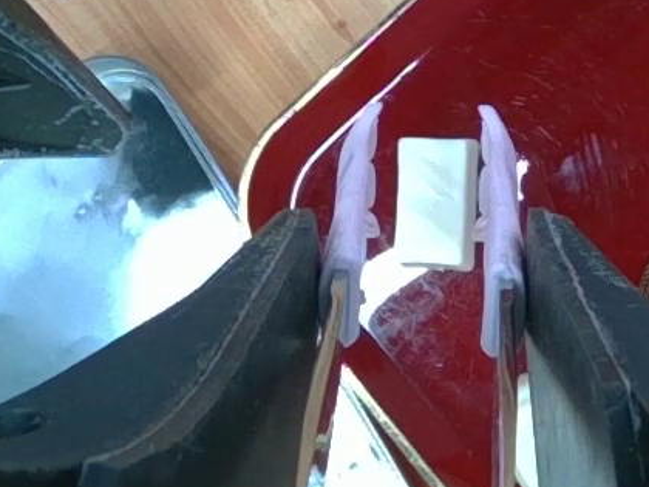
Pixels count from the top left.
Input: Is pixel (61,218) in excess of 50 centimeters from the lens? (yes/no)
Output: no
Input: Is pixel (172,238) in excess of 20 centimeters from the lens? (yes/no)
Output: yes
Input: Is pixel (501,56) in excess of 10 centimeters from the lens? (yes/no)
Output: yes
